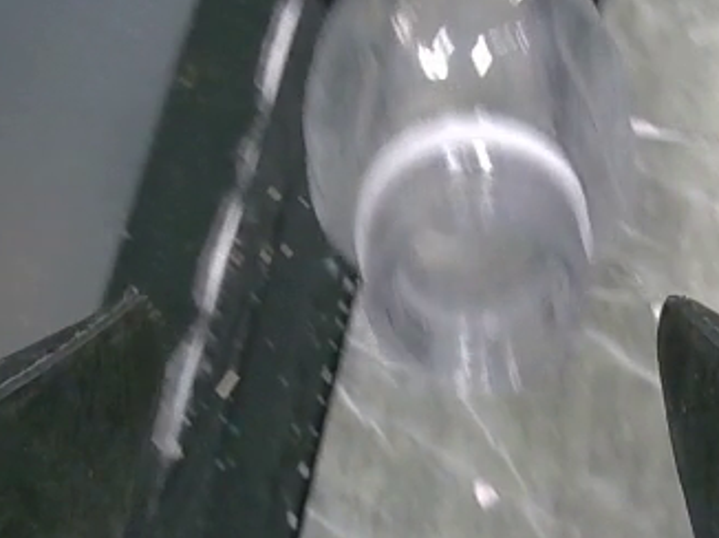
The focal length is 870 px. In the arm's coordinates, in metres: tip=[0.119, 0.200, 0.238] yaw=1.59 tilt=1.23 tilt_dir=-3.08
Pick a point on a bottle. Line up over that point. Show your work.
Bottle: at (468, 131)
Spot straight below the gripper: (406, 323)
Error right in the image ≈ 0.015 m
Error up in the image ≈ 0.012 m
Image right, in the arm's axes = (cos(yaw), sin(yaw)) = (cos(1.59), sin(1.59)) = (-0.019, 1.000)
Image up, in the arm's axes = (-sin(yaw), cos(yaw)) = (-1.000, -0.019)
Move = error right × image right + error up × image up = 0.015 × (-0.019, 1.000) + 0.012 × (-1.000, -0.019) = (-0.012, 0.015) m
Goal = tip + move = (0.119, 0.200) + (-0.012, 0.015) = (0.107, 0.215) m
Distance to move = √((-0.012)² + 0.015²) = 0.019 m
Already lined up (within 0.02 m)? 0.019 < 0.02, so yes
